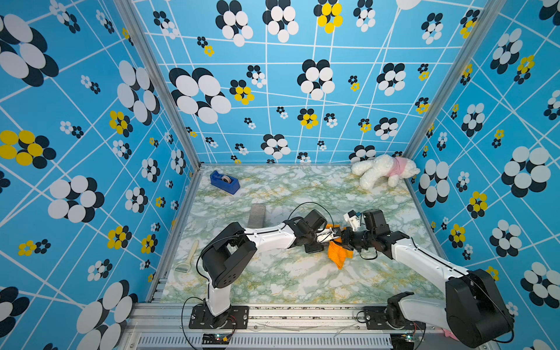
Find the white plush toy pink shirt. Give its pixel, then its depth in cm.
(393, 168), 108.1 cm
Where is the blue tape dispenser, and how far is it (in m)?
(231, 185), 1.056 m
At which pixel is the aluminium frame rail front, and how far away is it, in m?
(271, 327), 0.737 m
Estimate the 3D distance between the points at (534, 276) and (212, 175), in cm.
122.6
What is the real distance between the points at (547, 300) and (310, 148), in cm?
98.0
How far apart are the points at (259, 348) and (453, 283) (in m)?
0.604
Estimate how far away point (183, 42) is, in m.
0.797
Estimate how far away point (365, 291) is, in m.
0.810
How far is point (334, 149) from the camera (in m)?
1.192
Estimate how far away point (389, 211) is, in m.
1.030
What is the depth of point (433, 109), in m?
0.965
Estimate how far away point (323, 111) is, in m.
1.024
